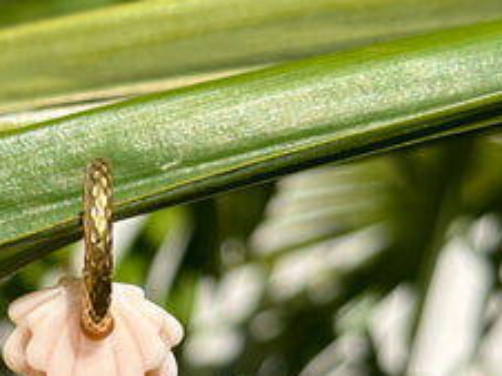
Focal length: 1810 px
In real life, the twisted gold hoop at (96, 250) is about 16 millimeters long.
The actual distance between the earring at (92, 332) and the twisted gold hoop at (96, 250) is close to 15 millimeters.
